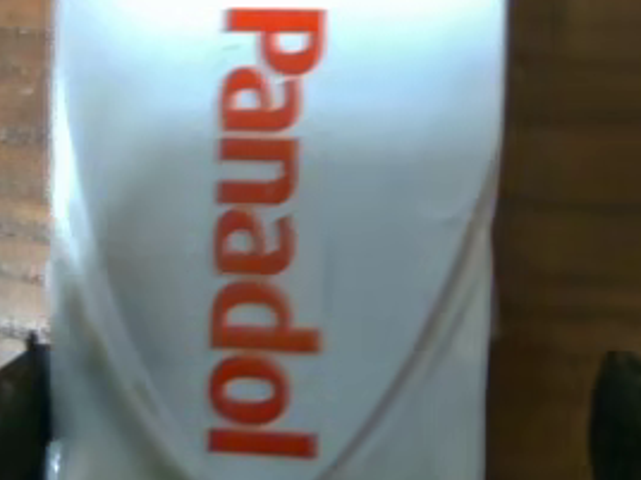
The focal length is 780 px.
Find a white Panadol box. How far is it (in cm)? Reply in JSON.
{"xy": [276, 91], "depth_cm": 7.7}
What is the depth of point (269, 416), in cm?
7.6
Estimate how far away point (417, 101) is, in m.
0.075
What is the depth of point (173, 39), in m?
0.078
